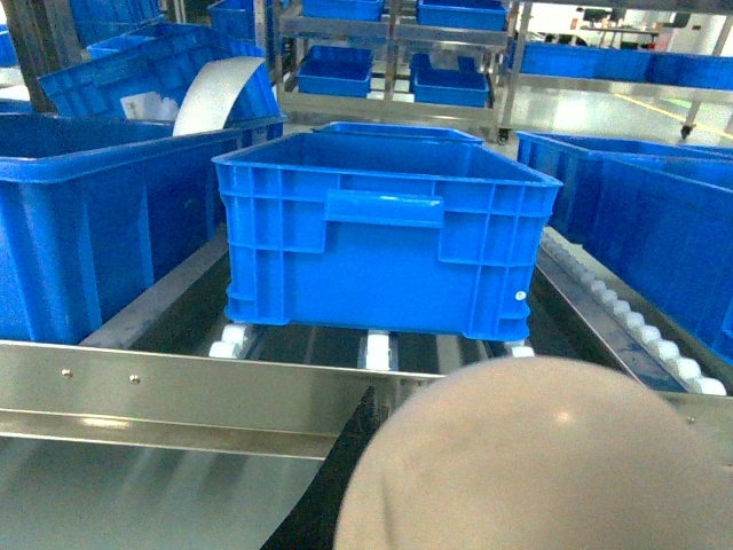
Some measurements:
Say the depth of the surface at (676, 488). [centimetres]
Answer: Its depth is about 6.9 centimetres.
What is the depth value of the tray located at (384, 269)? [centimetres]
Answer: Estimated at 43.7 centimetres.
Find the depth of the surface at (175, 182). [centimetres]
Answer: 53.8 centimetres or so.
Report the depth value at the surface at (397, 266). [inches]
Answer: Roughly 17.2 inches from the viewpoint.
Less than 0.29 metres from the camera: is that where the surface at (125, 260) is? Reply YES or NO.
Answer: NO
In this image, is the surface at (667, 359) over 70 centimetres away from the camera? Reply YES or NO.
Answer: NO
